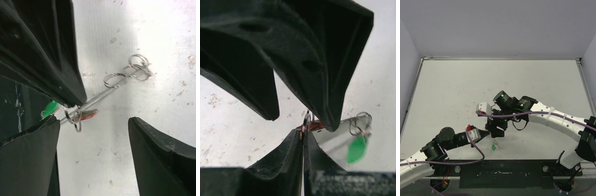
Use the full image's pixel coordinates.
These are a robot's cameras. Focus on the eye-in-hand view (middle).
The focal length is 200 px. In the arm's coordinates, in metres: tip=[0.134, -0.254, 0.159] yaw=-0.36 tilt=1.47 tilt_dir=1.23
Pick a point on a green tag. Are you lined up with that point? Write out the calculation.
Green tag: at (357, 149)
Where the gripper would land, going straight down: (325, 182)
Error right in the picture ≈ 0.050 m
Error up in the picture ≈ 0.044 m
Picture right, in the arm's axes = (cos(yaw), sin(yaw)) = (cos(-0.36), sin(-0.36)) = (0.936, -0.352)
Picture up, in the arm's axes = (-sin(yaw), cos(yaw)) = (0.352, 0.936)
Move = error right · picture right + error up · picture up = 0.050 · (0.936, -0.352) + 0.044 · (0.352, 0.936) = (0.062, 0.024) m
New position = tip + move = (0.134, -0.254) + (0.062, 0.024) = (0.196, -0.230) m
Distance to move = √(0.062² + 0.024²) = 0.066 m
Lined up (within 0.02 m)? 0.066 ≥ 0.02, so no
